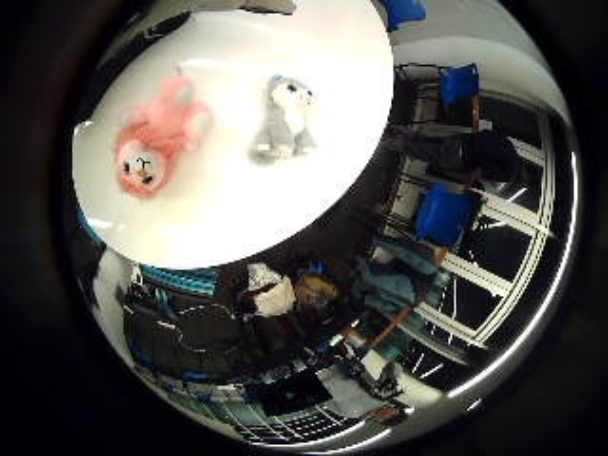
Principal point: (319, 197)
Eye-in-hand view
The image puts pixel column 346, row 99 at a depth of 30.9 centimeters.
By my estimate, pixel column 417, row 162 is 215.4 centimeters from the camera.
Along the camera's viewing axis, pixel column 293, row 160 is 28.1 centimeters out.
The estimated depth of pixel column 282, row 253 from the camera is 117.8 centimeters.
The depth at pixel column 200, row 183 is 19.0 centimeters.
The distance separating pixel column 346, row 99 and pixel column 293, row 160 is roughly 20.5 centimeters.
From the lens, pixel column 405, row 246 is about 109.4 centimeters away.
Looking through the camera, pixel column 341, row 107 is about 30.7 centimeters away.
